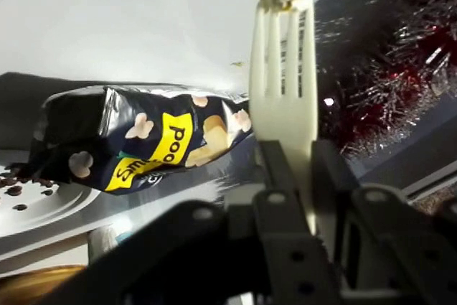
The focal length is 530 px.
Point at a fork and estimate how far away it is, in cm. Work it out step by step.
Position in the image: (283, 91)
Opposite edges: (251, 117), (316, 114)
Span in pixels = √((316 - 251)² + (117 - 114)²) = 65 px
Physical span ≈ 2.2 cm
Distance = focal length · physical span / span in pixels = 530 · 2.2 / 65 = 17.9 cm
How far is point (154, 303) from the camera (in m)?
0.10
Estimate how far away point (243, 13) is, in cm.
32.4
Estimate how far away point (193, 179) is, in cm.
60.4
